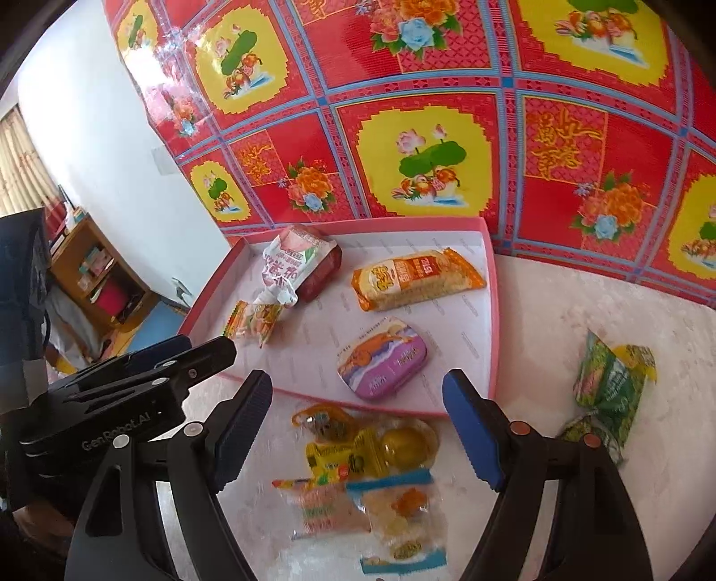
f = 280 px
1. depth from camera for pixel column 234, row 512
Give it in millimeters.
About 128 millimeters.
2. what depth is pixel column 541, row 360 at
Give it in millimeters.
About 144 millimeters.
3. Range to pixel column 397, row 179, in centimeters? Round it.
About 20 centimeters.
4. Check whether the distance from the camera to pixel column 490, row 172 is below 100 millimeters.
No.
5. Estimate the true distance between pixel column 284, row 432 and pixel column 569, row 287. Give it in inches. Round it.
About 9 inches.
